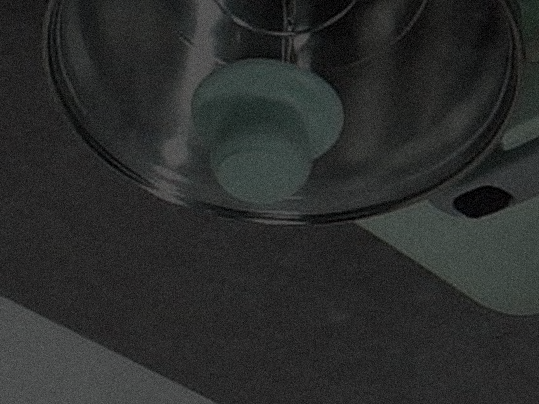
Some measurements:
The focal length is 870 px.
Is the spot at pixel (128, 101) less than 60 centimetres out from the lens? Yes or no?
yes
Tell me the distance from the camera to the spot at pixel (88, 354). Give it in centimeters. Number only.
77.5
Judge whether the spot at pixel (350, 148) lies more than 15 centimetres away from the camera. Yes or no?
yes
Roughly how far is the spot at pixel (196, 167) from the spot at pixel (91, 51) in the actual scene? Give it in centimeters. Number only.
6.5
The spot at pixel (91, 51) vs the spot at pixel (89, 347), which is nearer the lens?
spot at pixel (91, 51)
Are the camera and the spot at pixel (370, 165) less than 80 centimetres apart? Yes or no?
yes
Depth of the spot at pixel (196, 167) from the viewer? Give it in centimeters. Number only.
34.4
